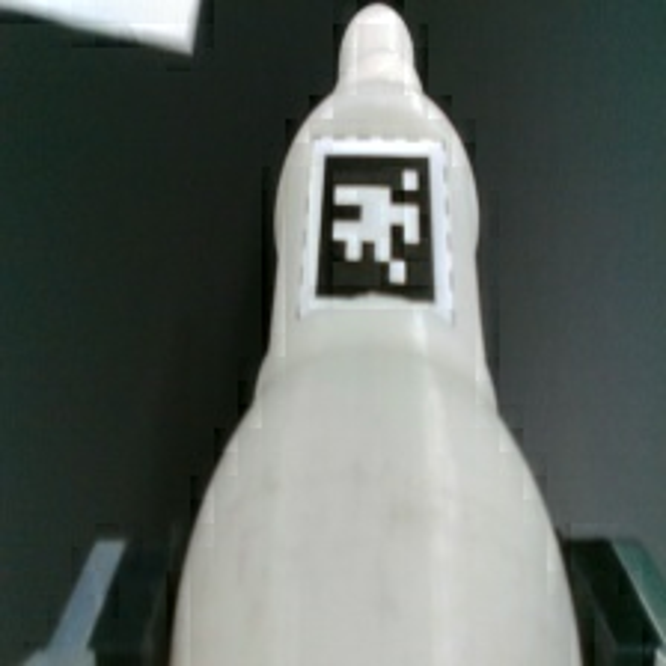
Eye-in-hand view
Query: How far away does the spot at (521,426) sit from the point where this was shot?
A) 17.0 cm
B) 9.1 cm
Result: A
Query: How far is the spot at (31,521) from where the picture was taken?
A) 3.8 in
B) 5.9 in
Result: B
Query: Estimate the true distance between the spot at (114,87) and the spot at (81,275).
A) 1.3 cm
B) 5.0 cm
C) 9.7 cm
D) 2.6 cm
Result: B
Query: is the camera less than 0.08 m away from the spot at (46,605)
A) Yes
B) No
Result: B
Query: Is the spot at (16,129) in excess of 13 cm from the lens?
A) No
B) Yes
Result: B
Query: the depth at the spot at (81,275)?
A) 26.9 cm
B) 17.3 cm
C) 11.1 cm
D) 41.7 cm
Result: B
